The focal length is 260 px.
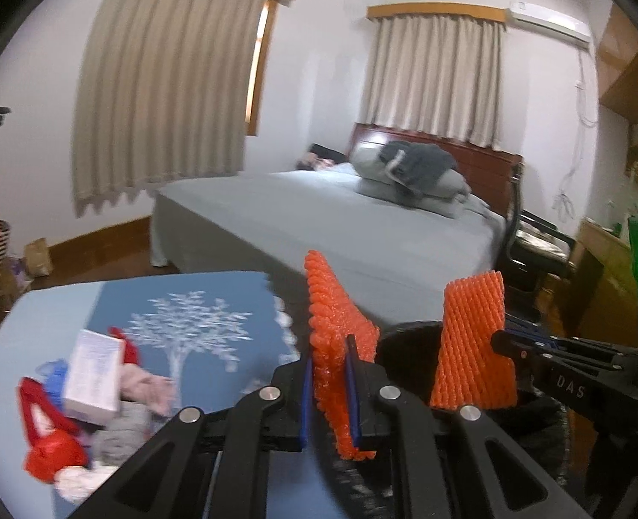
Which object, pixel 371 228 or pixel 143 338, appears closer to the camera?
pixel 143 338

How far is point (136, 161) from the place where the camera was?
1.517 meters

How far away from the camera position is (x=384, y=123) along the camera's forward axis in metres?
2.372

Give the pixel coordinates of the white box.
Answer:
(93, 377)

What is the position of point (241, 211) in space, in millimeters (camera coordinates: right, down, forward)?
(-307, -190, 993)

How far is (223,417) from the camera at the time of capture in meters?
0.067

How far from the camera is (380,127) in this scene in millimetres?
2436

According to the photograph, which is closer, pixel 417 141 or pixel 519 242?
pixel 519 242

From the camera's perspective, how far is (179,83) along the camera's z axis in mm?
1492

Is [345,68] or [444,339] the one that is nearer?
[444,339]

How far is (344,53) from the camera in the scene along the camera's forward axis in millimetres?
2464

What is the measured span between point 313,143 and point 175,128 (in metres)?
1.729

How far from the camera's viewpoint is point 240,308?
38.8 centimetres

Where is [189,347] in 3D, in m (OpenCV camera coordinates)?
(-0.169, 0.112, 0.297)

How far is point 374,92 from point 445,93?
76.0 centimetres

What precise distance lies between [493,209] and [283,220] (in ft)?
6.103

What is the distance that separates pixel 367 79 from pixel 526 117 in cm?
165.5

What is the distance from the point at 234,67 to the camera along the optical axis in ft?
5.761
